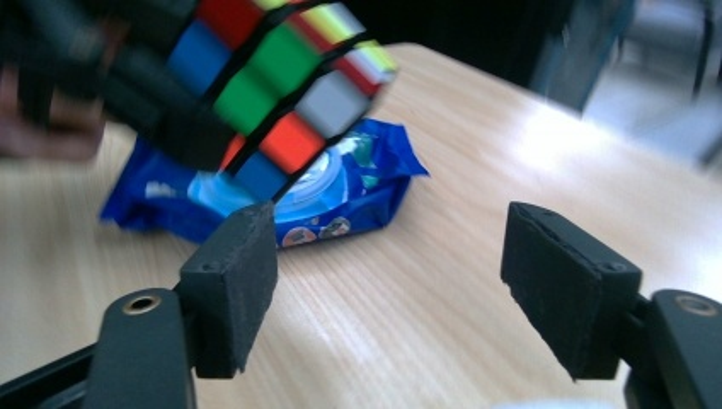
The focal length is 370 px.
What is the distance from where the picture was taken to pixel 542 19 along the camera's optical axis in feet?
3.922

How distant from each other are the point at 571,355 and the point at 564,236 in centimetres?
2.4

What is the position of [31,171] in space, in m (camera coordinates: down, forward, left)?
(-0.026, 0.282, 0.252)

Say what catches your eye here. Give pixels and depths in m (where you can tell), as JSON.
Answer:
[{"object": "cube", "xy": [281, 77], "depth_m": 0.106}, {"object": "packet", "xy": [341, 193]}]

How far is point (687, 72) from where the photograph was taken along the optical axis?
290.7 cm

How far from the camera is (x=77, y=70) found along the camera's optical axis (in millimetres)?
103

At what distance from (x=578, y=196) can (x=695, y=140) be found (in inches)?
93.32

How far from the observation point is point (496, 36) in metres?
1.243

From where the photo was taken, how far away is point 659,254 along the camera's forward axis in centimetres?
26.8

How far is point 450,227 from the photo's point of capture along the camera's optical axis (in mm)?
273

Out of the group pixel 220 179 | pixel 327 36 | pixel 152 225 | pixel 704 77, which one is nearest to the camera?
pixel 327 36

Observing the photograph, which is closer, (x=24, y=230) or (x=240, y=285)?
(x=240, y=285)

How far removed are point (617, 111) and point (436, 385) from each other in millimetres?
2599

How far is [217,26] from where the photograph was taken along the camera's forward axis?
10.2 centimetres

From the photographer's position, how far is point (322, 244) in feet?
0.815

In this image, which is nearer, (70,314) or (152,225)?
(70,314)

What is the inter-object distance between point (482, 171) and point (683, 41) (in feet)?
10.269

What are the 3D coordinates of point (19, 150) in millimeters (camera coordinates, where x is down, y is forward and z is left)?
(-25, 164, 152)
